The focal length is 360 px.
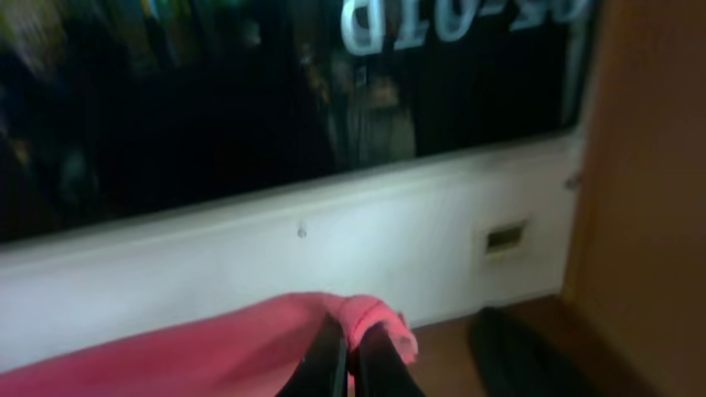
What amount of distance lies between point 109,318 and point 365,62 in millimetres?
676

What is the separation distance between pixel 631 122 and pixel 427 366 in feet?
1.96

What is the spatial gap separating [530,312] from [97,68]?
0.97 m

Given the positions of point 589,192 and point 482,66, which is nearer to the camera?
point 482,66

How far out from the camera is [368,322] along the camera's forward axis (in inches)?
3.27

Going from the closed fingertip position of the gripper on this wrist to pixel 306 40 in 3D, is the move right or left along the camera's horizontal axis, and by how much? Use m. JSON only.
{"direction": "left", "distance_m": 0.067}

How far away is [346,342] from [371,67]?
56.7 cm

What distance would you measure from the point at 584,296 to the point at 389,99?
62.3cm

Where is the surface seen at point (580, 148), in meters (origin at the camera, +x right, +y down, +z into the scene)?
(0.457, -0.097, 0.702)

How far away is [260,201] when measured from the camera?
0.64 meters

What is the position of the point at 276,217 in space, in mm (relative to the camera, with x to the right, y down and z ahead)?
(-133, 37, 647)

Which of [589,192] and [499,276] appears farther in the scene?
[499,276]

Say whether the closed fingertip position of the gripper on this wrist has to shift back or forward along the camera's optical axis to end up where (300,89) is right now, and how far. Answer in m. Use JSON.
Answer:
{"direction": "forward", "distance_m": 0.489}

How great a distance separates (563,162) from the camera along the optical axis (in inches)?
27.81

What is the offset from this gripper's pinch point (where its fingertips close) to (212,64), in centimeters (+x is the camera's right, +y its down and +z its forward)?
(-21.0, -23.8, 45.1)

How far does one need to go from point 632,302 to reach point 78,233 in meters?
1.02

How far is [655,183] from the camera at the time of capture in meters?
0.58

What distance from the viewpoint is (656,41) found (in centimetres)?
54.6

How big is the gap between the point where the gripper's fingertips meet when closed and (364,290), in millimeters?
694

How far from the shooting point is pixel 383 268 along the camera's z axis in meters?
0.75

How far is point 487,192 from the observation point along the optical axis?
70.5 centimetres

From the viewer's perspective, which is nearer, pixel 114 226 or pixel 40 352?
pixel 114 226

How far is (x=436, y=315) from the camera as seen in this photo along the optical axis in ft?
2.76

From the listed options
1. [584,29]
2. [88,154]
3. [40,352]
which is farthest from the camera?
[40,352]

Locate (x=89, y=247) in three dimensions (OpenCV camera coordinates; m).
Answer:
(-0.449, 0.087, 0.613)

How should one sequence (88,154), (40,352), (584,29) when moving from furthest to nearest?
1. (40,352)
2. (584,29)
3. (88,154)

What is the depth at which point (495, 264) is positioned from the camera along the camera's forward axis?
799 mm
